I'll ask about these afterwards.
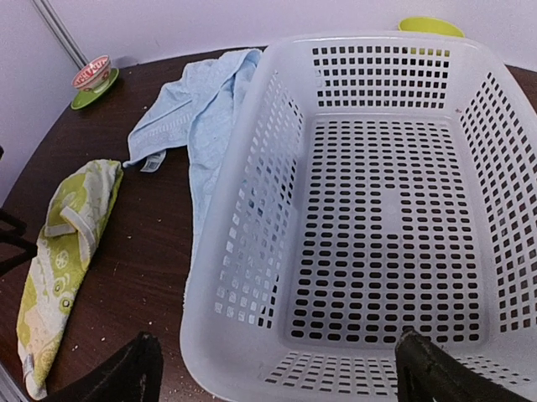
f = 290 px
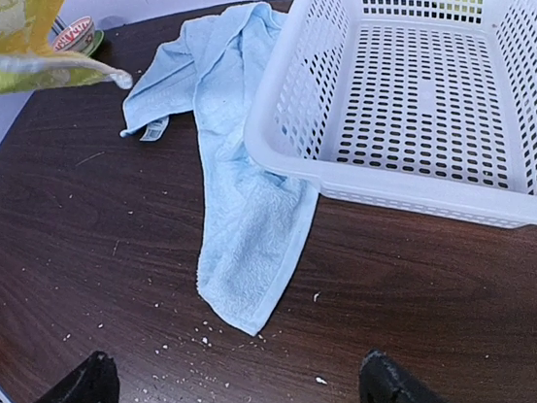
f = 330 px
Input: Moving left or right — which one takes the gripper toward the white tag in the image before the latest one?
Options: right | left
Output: left
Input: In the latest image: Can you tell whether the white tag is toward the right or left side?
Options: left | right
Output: left
